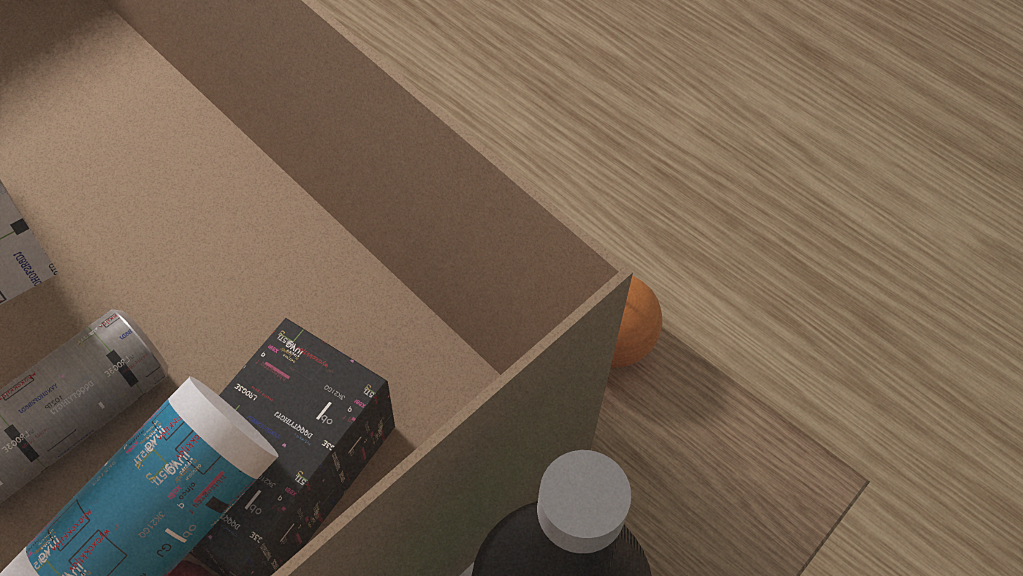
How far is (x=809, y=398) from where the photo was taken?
5.694ft

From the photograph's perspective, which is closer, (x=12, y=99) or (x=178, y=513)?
(x=178, y=513)

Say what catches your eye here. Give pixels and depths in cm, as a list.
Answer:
- box (310,440): 61.7 cm

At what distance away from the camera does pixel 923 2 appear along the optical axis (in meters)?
2.156

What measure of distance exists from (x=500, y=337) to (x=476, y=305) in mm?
24

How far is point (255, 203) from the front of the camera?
0.775 metres

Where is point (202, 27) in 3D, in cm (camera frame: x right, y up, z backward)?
(-20.1, 16.9, -72.7)

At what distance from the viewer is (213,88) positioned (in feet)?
2.601

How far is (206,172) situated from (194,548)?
283mm

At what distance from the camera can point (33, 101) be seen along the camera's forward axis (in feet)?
2.671

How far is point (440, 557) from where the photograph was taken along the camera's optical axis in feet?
1.938

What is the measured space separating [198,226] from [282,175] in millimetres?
69

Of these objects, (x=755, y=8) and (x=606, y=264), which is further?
(x=755, y=8)

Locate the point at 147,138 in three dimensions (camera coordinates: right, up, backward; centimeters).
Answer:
(-25.9, 10.7, -80.0)

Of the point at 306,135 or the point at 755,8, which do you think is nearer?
the point at 306,135

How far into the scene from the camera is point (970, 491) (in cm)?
166.8

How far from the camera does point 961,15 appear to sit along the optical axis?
214.1 cm

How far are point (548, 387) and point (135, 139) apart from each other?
16.66 inches
